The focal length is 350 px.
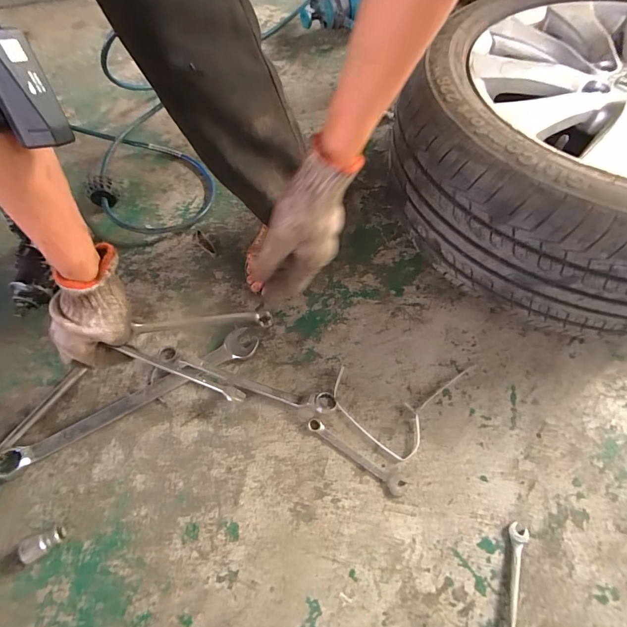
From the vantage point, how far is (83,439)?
501mm

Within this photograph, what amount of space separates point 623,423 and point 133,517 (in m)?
0.666

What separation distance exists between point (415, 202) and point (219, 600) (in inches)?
22.90

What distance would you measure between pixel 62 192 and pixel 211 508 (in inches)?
15.52

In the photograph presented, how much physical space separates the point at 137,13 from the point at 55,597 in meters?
0.612

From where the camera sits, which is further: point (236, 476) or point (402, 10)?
point (236, 476)

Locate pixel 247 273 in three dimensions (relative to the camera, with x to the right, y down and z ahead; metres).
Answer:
(-0.114, -0.070, 0.610)

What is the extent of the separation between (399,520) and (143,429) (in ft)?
1.204

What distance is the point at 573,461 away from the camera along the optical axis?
46.8 cm

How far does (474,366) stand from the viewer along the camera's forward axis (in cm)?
53.3

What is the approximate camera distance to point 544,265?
0.433m

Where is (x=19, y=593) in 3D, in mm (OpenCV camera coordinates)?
(-342, 326, 411)

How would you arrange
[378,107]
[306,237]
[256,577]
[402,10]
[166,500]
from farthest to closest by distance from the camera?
1. [166,500]
2. [256,577]
3. [306,237]
4. [378,107]
5. [402,10]

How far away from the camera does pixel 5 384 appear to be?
1.810 feet

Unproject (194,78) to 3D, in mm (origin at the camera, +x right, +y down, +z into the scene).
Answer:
(-119, -236, 354)

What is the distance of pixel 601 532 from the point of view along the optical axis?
0.429 m

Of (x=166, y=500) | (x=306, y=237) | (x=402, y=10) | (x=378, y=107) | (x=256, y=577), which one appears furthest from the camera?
(x=166, y=500)

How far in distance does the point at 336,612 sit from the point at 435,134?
59.4cm

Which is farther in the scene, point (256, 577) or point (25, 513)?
point (25, 513)

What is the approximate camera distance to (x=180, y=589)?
40.9 centimetres

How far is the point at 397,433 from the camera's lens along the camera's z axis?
491 mm

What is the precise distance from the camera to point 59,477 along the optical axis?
47.8 centimetres

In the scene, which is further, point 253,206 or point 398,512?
point 253,206
